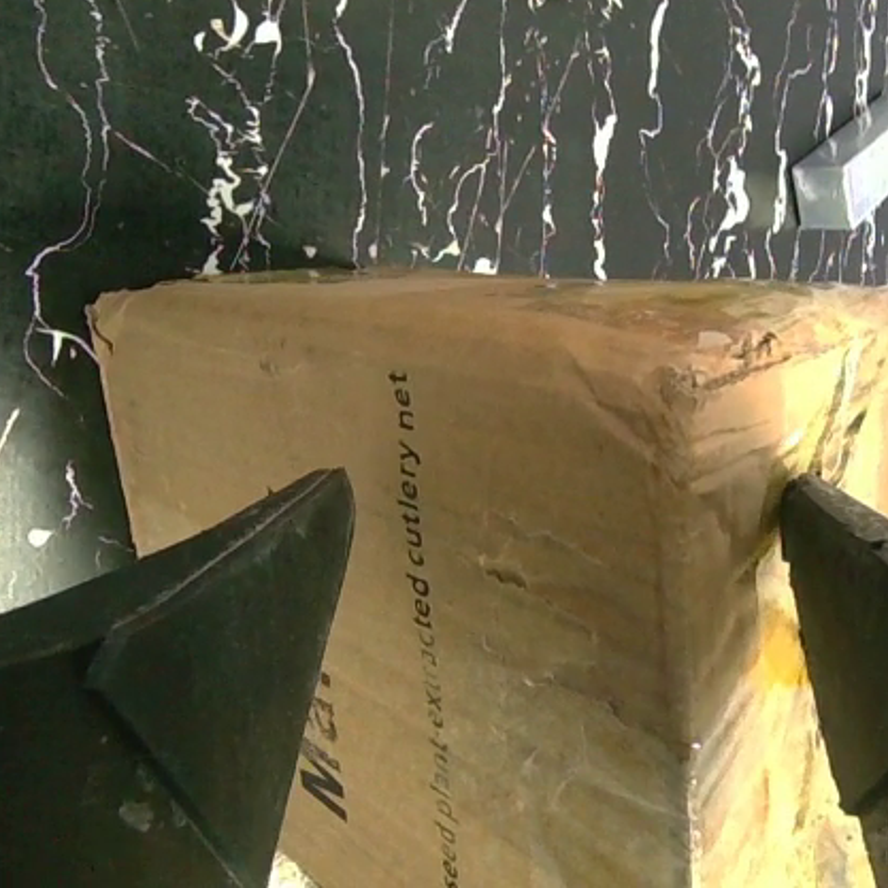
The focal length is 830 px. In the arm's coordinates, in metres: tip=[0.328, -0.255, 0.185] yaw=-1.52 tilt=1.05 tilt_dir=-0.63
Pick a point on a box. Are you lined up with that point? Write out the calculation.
Box: pixel (565, 697)
Where the gripper would land if it went straight down: (560, 492)
Error right in the image: about -0.010 m
Error up in the image: about -0.032 m
Image right, in the arm's axes = (cos(yaw), sin(yaw)) = (cos(-1.52), sin(-1.52)) = (0.051, -0.999)
Image up, in the arm's axes = (-sin(yaw), cos(yaw)) = (0.999, 0.051)
Move = error right * image right + error up * image up = -0.010 * (0.051, -0.999) + (-0.032) * (0.999, 0.051) = (-0.032, 0.008) m
New position = tip + move = (0.328, -0.255) + (-0.032, 0.008) = (0.296, -0.247) m
Length of the move = sqrt((-0.032)^2 + 0.008^2) = 0.033 m
Lined up (within 0.02 m)? 0.033 >= 0.02, so no
